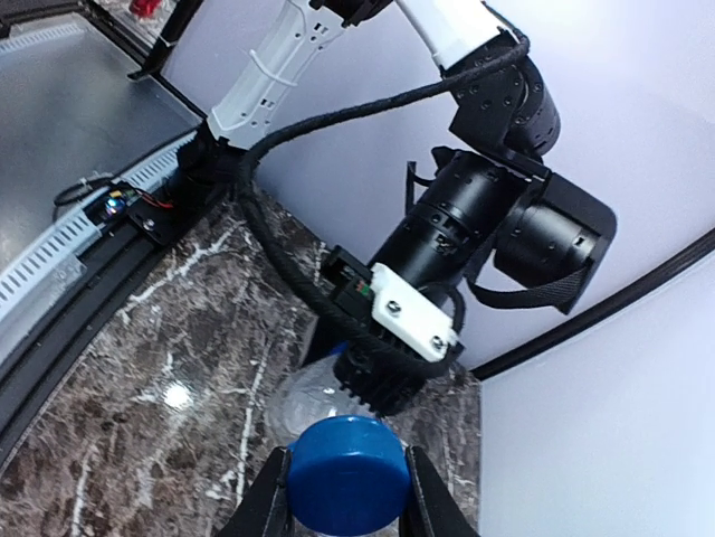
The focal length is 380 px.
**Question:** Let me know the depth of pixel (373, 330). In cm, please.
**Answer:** around 15.9 centimeters

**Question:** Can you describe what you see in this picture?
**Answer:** A round blue object sits between your dark gripper fingers, with a black and white robot arm and its cable beyond it, pale walls behind, and a metal-framed panel off to the left.

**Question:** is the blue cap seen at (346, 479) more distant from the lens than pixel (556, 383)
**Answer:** no

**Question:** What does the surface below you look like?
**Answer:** It is a dark brown, marble-patterned surface with pale veins.

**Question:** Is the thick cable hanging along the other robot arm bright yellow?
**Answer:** No, the thick cable along that arm is black.

